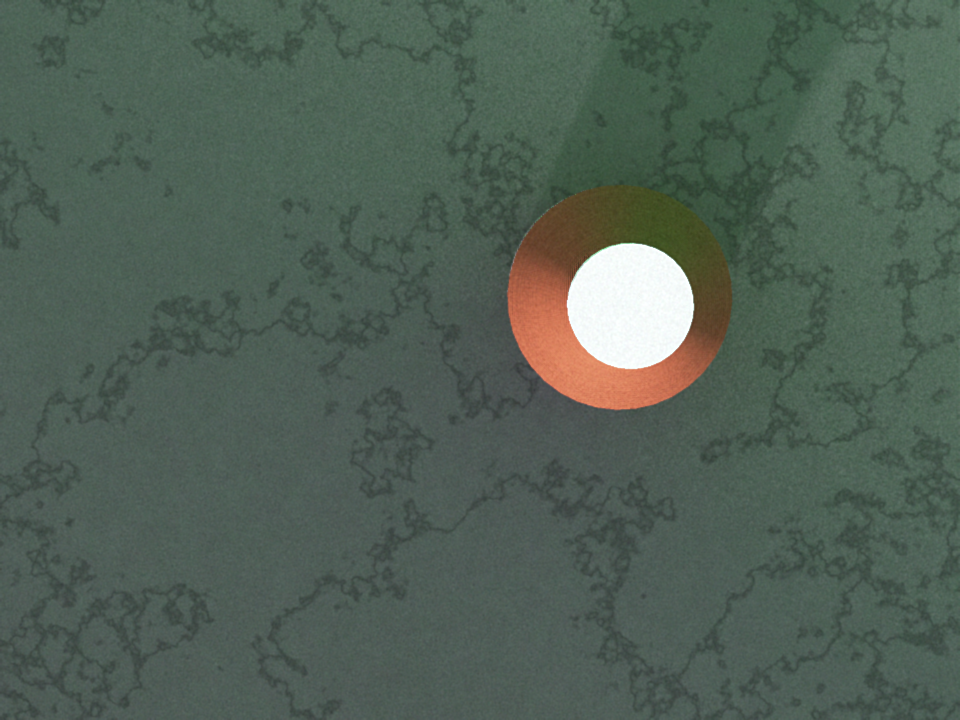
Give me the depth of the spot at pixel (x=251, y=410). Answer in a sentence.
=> It's roughly 105.7 centimetres from the lens.
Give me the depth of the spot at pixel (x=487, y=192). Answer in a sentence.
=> It's roughly 105.3 centimetres from the lens.
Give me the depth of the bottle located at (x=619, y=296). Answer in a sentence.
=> It's roughly 82.3 centimetres from the lens.
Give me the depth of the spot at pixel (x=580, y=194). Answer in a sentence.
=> It's roughly 91.4 centimetres from the lens.
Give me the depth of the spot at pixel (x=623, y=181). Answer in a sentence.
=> It's roughly 105.3 centimetres from the lens.
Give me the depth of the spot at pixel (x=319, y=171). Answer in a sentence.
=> It's roughly 105.4 centimetres from the lens.
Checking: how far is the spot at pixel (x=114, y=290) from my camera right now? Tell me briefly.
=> Somewhere near 105.6 centimetres.
